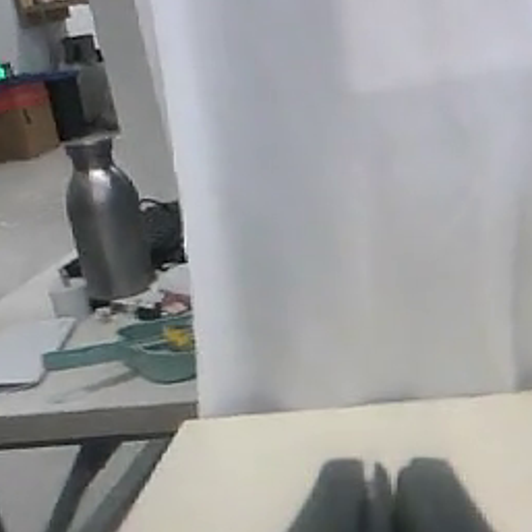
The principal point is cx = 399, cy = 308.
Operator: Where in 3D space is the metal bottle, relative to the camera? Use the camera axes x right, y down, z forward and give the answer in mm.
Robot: (-275, -37, 992)
